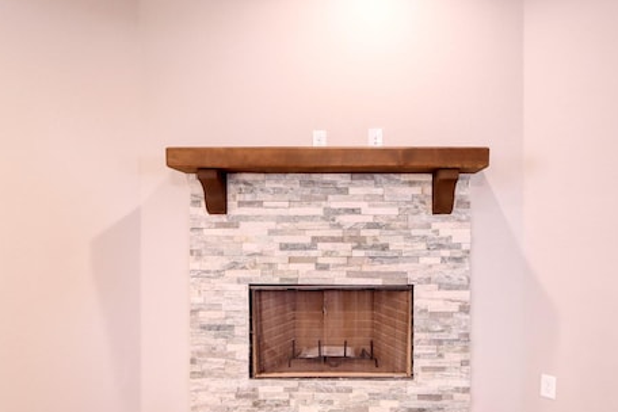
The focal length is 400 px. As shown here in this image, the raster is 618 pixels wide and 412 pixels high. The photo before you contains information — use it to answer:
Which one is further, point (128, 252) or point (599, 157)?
point (128, 252)

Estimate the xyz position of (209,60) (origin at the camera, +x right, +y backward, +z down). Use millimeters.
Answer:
(-495, -2177, -737)

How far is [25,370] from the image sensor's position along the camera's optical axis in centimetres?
188

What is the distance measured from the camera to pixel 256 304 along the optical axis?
2095mm

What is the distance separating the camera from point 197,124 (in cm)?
217

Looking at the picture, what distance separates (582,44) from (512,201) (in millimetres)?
781

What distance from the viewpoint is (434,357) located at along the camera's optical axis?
1918 mm

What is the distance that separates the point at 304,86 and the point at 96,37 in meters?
1.02

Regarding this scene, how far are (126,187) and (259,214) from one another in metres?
0.69

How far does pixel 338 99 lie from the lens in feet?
6.82

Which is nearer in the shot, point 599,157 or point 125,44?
point 599,157

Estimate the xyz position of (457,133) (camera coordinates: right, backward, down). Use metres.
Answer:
(0.76, -1.99, -0.37)

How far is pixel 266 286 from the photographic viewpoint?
207 centimetres

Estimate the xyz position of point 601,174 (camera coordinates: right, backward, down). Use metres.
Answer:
(1.33, -1.70, -0.15)

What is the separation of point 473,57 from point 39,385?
2576mm

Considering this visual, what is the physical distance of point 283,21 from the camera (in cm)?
214

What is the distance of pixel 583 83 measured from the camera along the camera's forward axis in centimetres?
178

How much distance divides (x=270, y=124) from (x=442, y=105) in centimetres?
88

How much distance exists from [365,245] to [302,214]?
353 mm

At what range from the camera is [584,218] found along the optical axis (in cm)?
174

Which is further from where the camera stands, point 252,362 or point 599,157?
point 252,362
